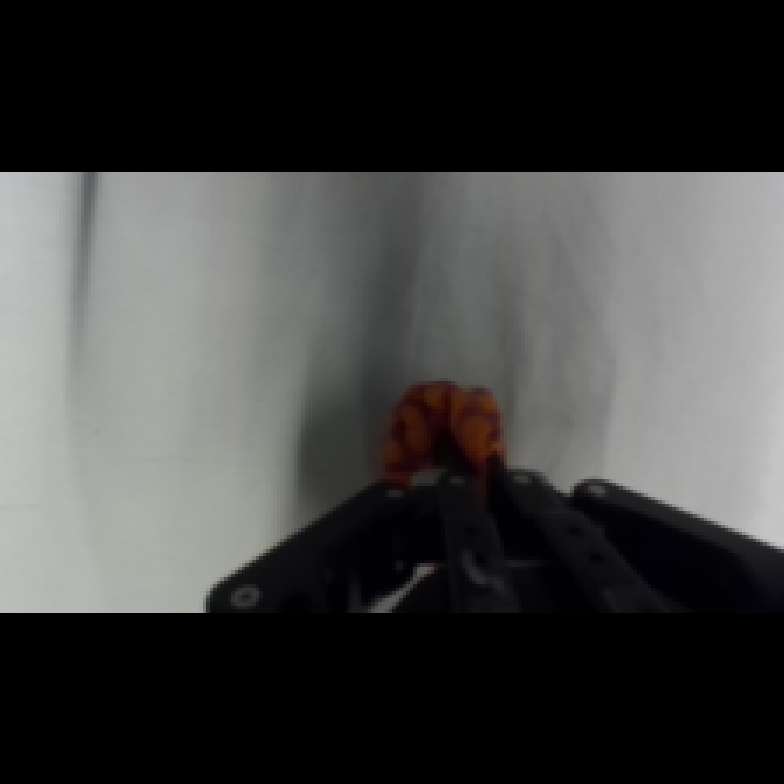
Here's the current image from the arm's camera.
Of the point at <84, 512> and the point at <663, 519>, the point at <84, 512> is lower.
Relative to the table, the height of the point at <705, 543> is 97 millimetres.
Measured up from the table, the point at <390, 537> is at 77 millimetres.
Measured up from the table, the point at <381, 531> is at 79 millimetres.
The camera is 182 millimetres above the table.
